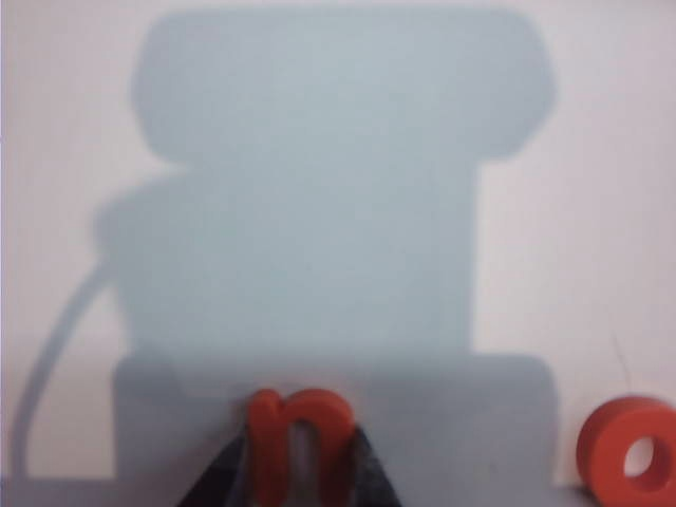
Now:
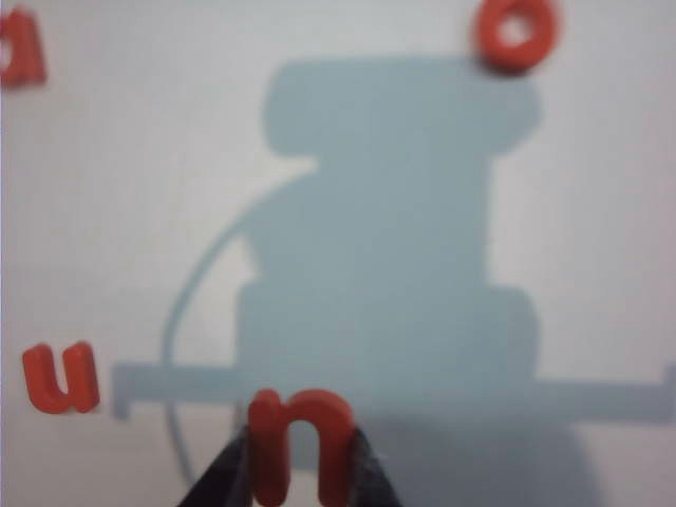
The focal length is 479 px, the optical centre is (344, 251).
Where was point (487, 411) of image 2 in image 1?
out of view
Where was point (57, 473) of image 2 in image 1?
out of view
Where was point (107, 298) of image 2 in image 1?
out of view
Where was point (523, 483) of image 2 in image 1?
out of view
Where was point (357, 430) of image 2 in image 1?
on the gripper
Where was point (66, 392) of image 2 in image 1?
out of view
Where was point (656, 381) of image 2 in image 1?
out of view
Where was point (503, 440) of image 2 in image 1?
out of view
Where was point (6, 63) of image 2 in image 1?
out of view
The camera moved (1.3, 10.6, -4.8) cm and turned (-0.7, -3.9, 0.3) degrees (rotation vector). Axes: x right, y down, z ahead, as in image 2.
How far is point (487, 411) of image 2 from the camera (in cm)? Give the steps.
Match in image 1: out of view, so can't triangulate
Estimated depth ≈ 15.9 cm
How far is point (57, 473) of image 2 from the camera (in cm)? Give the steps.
Match in image 1: out of view, so can't triangulate
Estimated depth ≈ 17.3 cm
